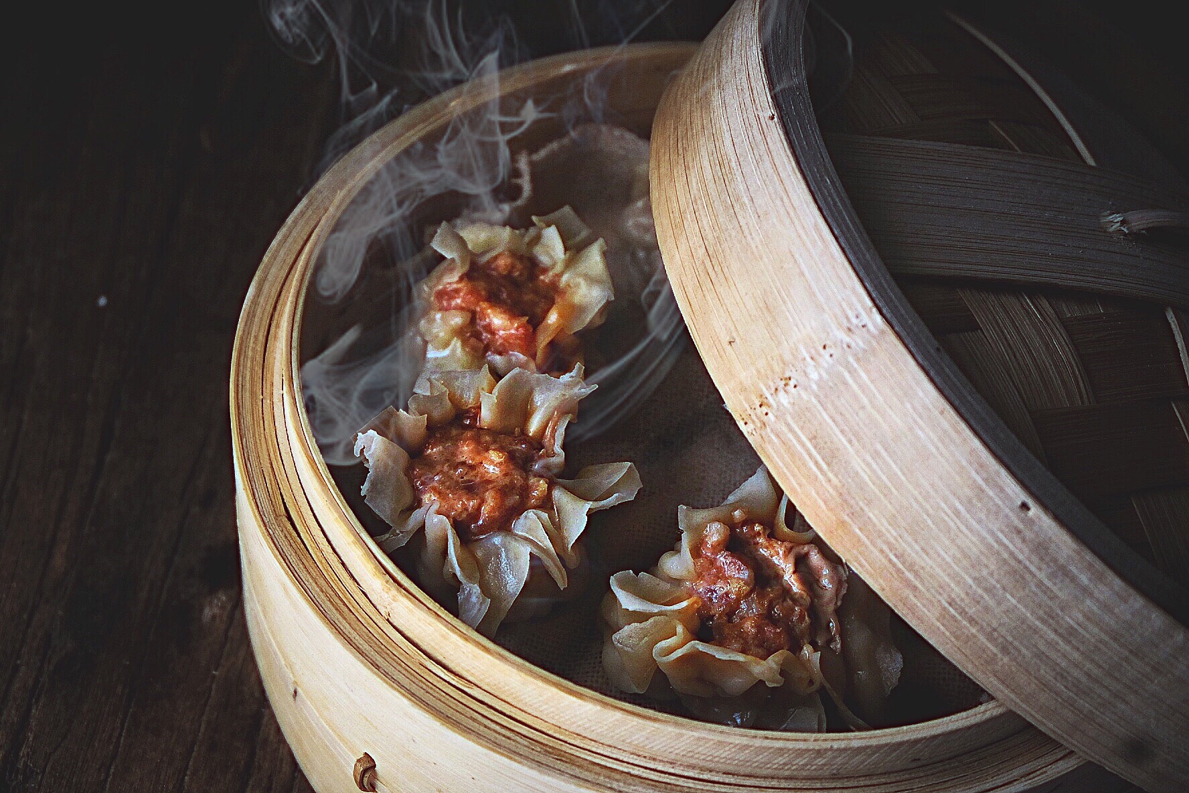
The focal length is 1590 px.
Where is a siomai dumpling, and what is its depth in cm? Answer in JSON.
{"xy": [735, 617], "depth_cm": 29.2}
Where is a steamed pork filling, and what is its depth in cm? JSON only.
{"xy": [764, 590], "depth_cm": 29.3}
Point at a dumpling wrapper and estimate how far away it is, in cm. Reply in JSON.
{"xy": [726, 672], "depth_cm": 28.6}
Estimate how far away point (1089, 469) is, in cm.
26.8
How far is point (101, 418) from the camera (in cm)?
39.3
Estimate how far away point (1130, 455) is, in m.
0.272
